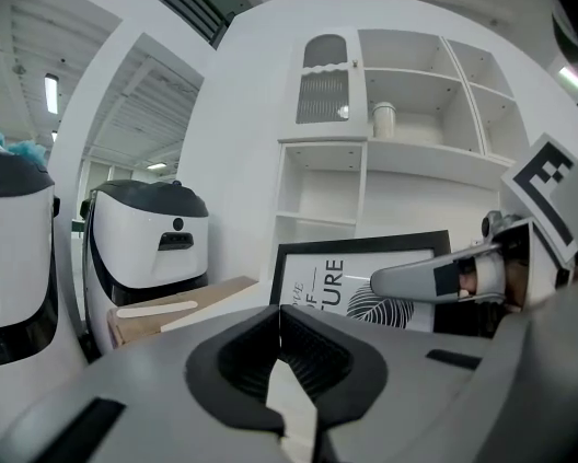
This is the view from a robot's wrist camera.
### please estimate depth for pixel <197, 94>
Report lengths in cm. Reply in plain English.
It's 162.2 cm away.

### Who is nearer to the camera, pixel <171, 239> or pixel <206, 124>? Reply in plain English.
Pixel <171, 239>, by the look of it.

### Pixel <146, 173> is less than 700 cm from camera, true? (yes/no)
Yes.

### Between pixel <146, 173> and pixel <125, 205>, how far is it? Report lengths in cm. Reply in plain English.
Around 584.7 cm, point to point.

### Depth comparison between pixel <383, 309> and pixel <360, 211>: which is farther? Reply in plain English.
Pixel <360, 211> is further away.

### Estimate the camera's range to pixel <125, 205>. Report lengths in cm. Reply in plain English.
I'd say 41.6 cm.

### I want to know how far pixel <197, 94> is from pixel <206, 124>. Report lengths in cm. Reply in plain English.
Roughly 123.7 cm in a straight line.

